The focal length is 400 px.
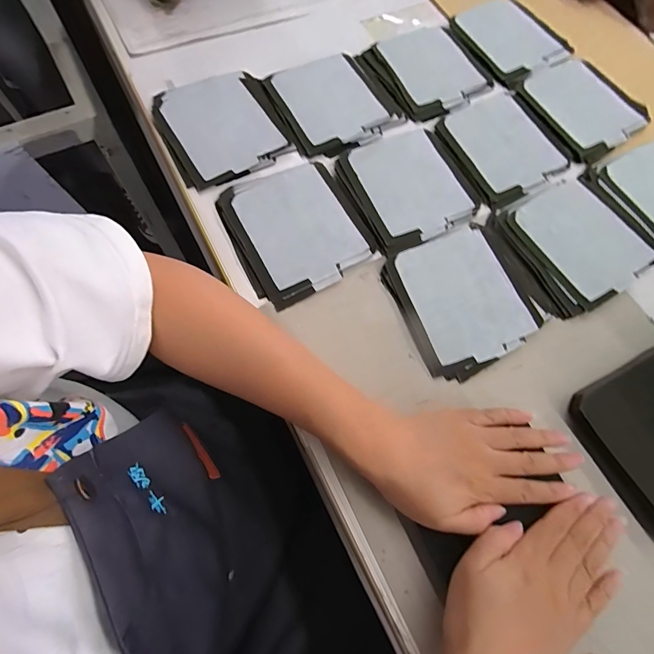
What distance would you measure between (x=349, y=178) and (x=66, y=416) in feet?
1.206

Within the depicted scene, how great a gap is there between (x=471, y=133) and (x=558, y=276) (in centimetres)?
21.0

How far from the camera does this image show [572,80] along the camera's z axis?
1.745ft

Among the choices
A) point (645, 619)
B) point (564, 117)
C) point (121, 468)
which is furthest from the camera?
point (564, 117)

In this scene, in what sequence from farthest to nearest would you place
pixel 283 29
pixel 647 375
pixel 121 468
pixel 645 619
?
pixel 283 29, pixel 647 375, pixel 645 619, pixel 121 468

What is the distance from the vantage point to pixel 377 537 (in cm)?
32.8

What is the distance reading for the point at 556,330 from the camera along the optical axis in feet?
1.318

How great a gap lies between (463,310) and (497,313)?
0.110 ft

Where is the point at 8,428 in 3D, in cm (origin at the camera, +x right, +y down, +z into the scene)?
(-16.8, 5.3, 20.8)

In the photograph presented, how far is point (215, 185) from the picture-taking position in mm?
445

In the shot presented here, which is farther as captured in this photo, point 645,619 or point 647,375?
point 647,375

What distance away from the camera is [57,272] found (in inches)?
9.37

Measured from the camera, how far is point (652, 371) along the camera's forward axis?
0.392 m

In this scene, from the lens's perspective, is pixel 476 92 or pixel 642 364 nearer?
pixel 642 364

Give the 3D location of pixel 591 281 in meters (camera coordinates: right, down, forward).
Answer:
(0.280, -0.048, 0.419)

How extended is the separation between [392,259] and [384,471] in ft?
0.719

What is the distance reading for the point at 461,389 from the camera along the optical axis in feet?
1.249

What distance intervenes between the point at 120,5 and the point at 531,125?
574 mm

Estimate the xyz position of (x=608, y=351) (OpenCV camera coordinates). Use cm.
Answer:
(28.2, 2.5, 39.8)

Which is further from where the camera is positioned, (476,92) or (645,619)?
(476,92)

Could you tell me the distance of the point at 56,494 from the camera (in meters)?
0.204

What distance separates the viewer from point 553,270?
0.428 metres

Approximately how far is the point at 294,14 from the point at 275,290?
1.434 ft
